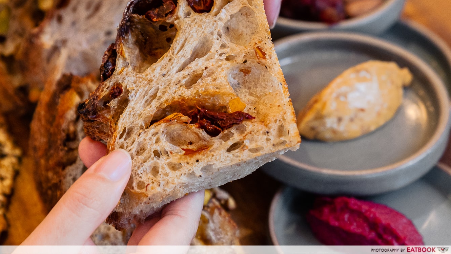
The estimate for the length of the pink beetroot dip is 5.5 cm.
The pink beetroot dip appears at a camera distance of 26.9 cm.
